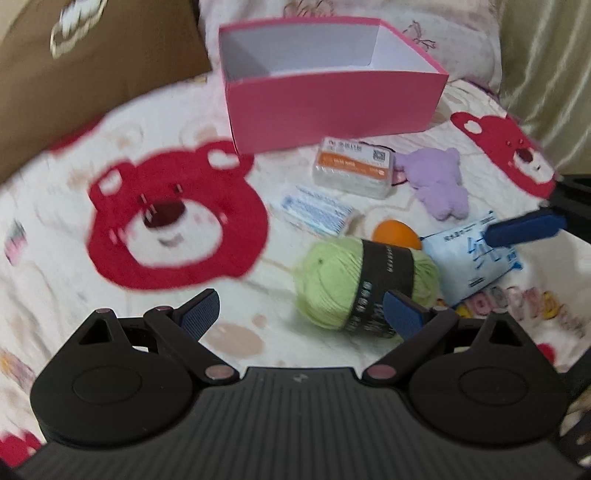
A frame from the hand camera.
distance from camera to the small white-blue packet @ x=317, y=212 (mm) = 278
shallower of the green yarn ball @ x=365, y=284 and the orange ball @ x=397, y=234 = green yarn ball
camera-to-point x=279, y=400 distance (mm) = 51
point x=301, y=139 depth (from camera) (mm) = 329
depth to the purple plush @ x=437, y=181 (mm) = 287
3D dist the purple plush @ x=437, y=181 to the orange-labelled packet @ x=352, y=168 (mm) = 102
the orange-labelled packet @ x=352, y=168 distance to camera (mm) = 296
